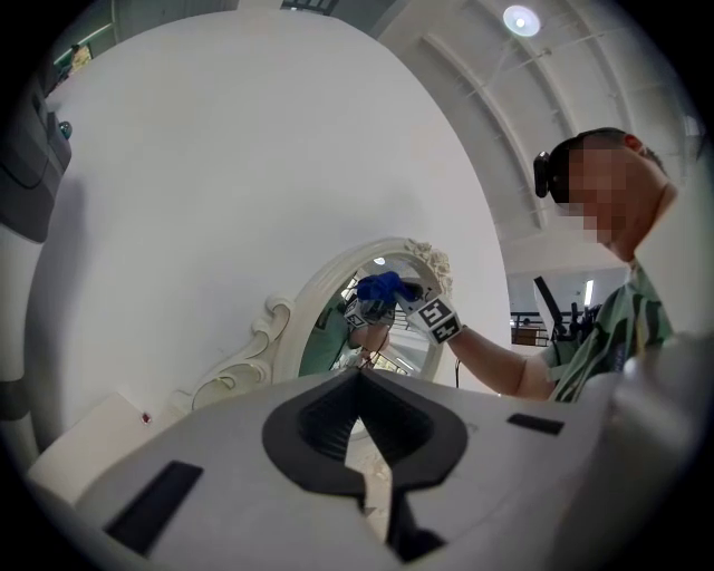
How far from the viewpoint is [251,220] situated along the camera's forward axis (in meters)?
0.296

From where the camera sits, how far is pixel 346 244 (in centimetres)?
39.4

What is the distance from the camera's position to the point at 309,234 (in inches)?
13.84

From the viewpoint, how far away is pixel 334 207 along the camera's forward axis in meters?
0.386

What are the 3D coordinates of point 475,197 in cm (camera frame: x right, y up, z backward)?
(84.1, 62.7, -98.5)

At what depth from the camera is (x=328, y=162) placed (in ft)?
1.276

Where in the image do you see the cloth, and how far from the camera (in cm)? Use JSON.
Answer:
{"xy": [379, 289], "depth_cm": 42.2}

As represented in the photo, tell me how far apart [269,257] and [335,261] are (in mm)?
137

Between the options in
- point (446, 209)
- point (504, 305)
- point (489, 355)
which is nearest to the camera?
point (489, 355)

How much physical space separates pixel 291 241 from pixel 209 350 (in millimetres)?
269

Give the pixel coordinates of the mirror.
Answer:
[327,315]

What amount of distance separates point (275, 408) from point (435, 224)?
0.715m

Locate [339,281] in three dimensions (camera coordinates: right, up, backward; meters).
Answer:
(-0.039, 0.008, -0.357)

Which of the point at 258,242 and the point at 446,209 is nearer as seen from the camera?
the point at 258,242

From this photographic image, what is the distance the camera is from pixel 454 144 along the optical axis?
976 mm

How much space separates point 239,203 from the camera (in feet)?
0.932

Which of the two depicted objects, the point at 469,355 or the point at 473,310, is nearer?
the point at 469,355

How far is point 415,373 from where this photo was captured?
1.793 feet

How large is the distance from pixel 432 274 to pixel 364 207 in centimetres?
30.7
